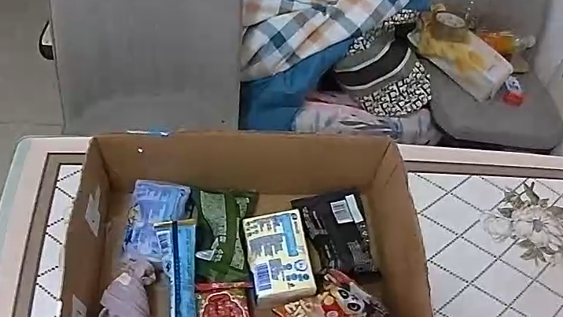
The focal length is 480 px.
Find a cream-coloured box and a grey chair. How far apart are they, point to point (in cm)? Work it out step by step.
Cream-coloured box: at (277, 256), depth ≈ 49.8 cm
Grey chair: at (145, 31), depth ≈ 92.3 cm
Gap across the image ≈ 44.9 cm
Depth gap = 92.3 − 49.8 = 42.5 cm
Distance = √(gap across the image² + depth gap²) = √(44.9² + 42.5²) = 61.8 cm
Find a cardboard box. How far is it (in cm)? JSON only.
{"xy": [238, 165], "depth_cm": 54.6}
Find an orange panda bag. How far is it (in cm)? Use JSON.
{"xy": [329, 311], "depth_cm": 47.3}
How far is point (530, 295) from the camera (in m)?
0.53
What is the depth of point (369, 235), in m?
0.56
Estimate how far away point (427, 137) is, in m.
1.18
